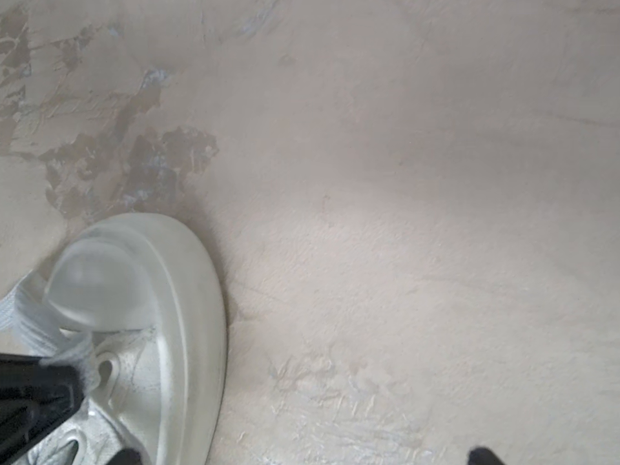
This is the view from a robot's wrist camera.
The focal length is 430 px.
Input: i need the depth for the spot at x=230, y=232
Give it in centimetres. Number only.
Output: 23.0
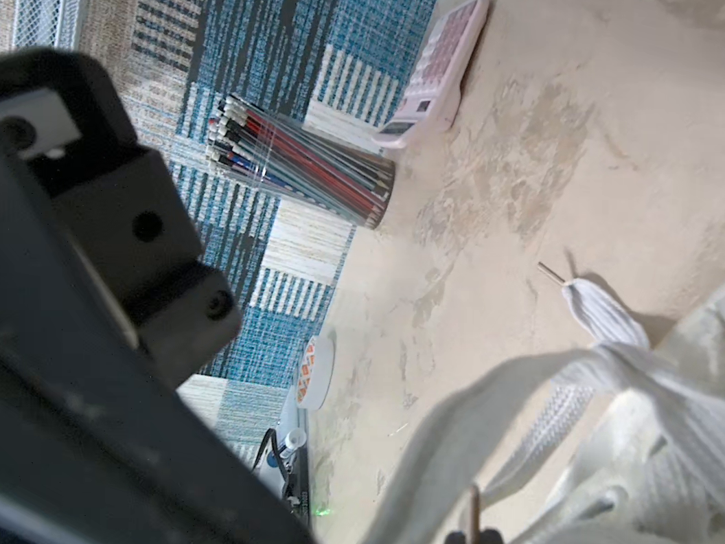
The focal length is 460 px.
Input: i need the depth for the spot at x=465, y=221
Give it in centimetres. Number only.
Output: 34.7
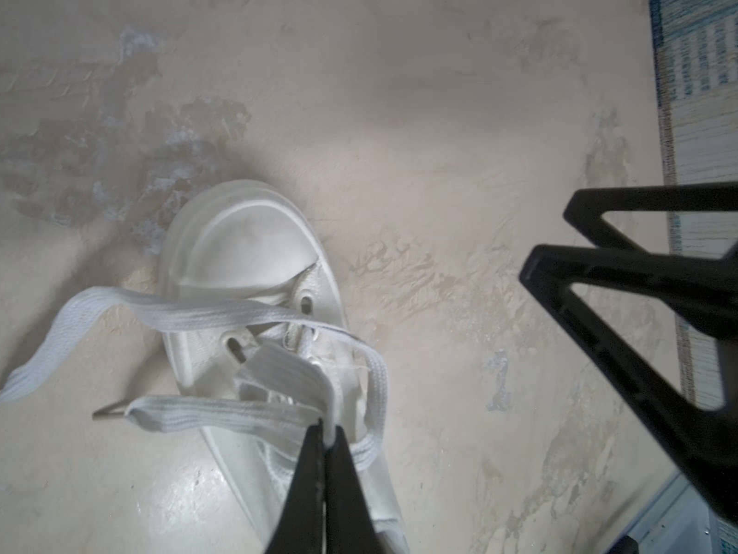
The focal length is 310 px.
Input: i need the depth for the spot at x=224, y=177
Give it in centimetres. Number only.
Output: 17.6
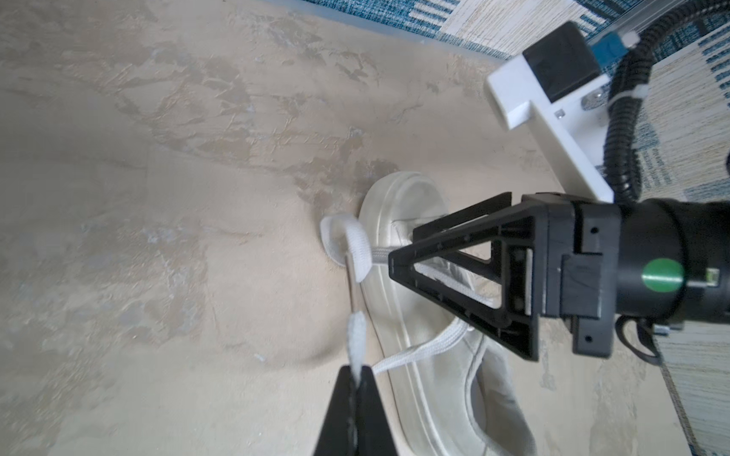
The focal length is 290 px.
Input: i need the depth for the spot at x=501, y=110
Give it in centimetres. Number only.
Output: 15.5
